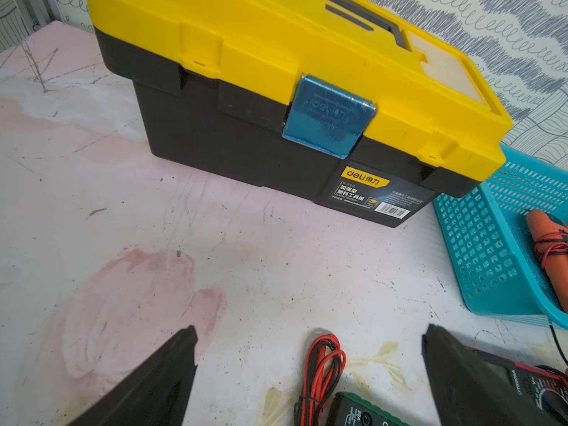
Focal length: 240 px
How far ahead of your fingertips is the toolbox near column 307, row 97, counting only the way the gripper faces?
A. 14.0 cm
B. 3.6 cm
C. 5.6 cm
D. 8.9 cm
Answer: A
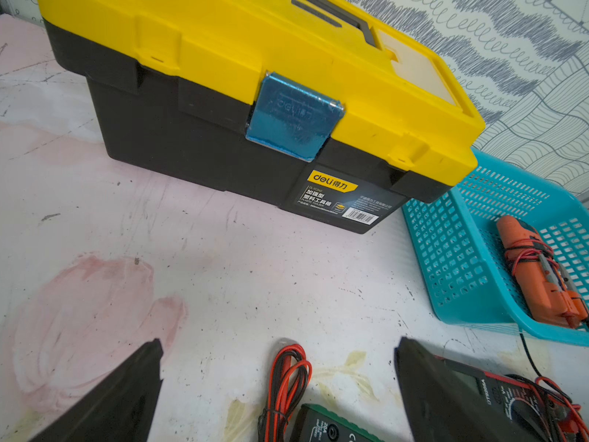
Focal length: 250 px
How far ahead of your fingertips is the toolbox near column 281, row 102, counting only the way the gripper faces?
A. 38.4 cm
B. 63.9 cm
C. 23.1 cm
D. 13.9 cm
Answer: D
